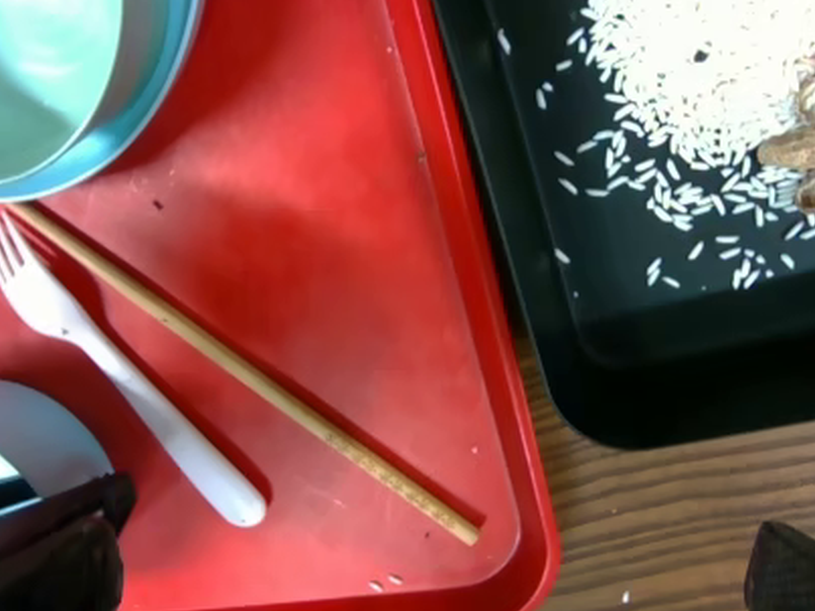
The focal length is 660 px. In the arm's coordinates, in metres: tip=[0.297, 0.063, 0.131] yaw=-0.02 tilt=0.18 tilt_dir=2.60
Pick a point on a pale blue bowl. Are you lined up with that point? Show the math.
Pale blue bowl: pixel (112, 134)
Going straight down, the gripper lands at: (495, 292)
Gap right in the picture ≈ -0.121 m
Gap up in the picture ≈ 0.049 m
Picture right, in the arm's axes = (cos(yaw), sin(yaw)) = (cos(-0.02), sin(-0.02)) = (1.000, -0.020)
Picture up, in the arm's axes = (-sin(yaw), cos(yaw)) = (0.020, 1.000)
Move = gap right × picture right + gap up × picture up = -0.121 × (1.000, -0.020) + 0.049 × (0.020, 1.000) = (-0.120, 0.051) m
New position = tip + move = (0.297, 0.063) + (-0.120, 0.051) = (0.177, 0.114) m
Length of the move = √((-0.120)² + 0.051²) = 0.130 m
Lined up (within 0.02 m)? 0.130 ≥ 0.02, so no
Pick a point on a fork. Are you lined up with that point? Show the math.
Fork: pixel (41, 300)
Going straight down, the gripper lands at: (495, 292)
Gap right in the picture ≈ -0.173 m
Gap up in the picture ≈ -0.014 m
Picture right, in the arm's axes = (cos(yaw), sin(yaw)) = (cos(-0.02), sin(-0.02)) = (1.000, -0.020)
Picture up, in the arm's axes = (-sin(yaw), cos(yaw)) = (0.020, 1.000)
Move = gap right × picture right + gap up × picture up = -0.173 × (1.000, -0.020) + (-0.014) × (0.020, 1.000) = (-0.173, -0.011) m
New position = tip + move = (0.297, 0.063) + (-0.173, -0.011) = (0.124, 0.052) m
Length of the move = √((-0.173)² + (-0.011)²) = 0.173 m
Lined up (within 0.02 m)? 0.173 ≥ 0.02, so no
